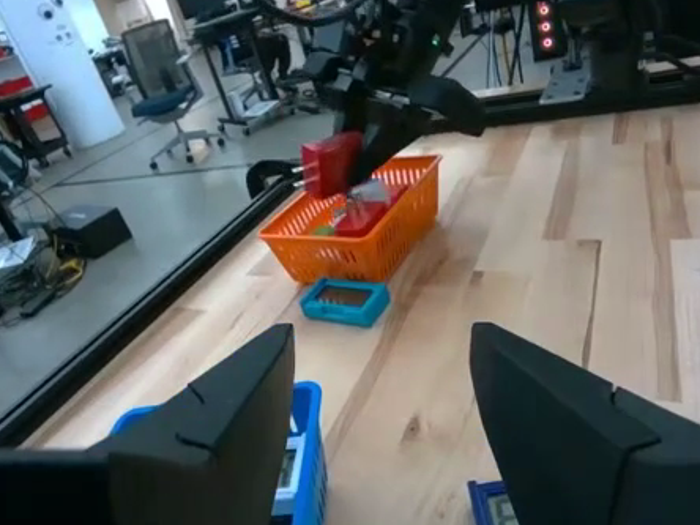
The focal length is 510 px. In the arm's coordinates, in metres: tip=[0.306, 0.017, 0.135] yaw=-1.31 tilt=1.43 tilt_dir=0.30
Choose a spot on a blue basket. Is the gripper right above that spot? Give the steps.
Blue basket: at (300, 498)
Spot straight below the gripper: below the picture
Error right in the picture ≈ -0.055 m
Error up in the picture ≈ 0.043 m
Picture right, in the arm's axes = (cos(yaw), sin(yaw)) = (cos(-1.31), sin(-1.31)) = (0.258, -0.966)
Picture up, in the arm's axes = (-sin(yaw), cos(yaw)) = (0.966, 0.258)
Move = error right · picture right + error up · picture up = -0.055 · (0.258, -0.966) + 0.043 · (0.966, 0.258) = (0.027, 0.064) m
New position = tip + move = (0.306, 0.017) + (0.027, 0.064) = (0.333, 0.081) m
Length of the move = √(0.027² + 0.064²) = 0.069 m
Lined up (within 0.02 m)? 0.069 ≥ 0.02, so no
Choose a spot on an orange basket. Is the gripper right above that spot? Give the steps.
Orange basket: at (314, 256)
Spot straight below the gripper: below the picture
Error right in the picture ≈ -0.066 m
Error up in the picture ≈ 0.274 m
Picture right, in the arm's axes = (cos(yaw), sin(yaw)) = (cos(-1.31), sin(-1.31)) = (0.258, -0.966)
Picture up, in the arm's axes = (-sin(yaw), cos(yaw)) = (0.966, 0.258)
Move = error right · picture right + error up · picture up = -0.066 · (0.258, -0.966) + 0.274 · (0.966, 0.258) = (0.248, 0.134) m
New position = tip + move = (0.306, 0.017) + (0.248, 0.134) = (0.554, 0.151) m
Length of the move = √(0.248² + 0.134²) = 0.282 m
Lined up (within 0.02 m)? 0.282 ≥ 0.02, so no
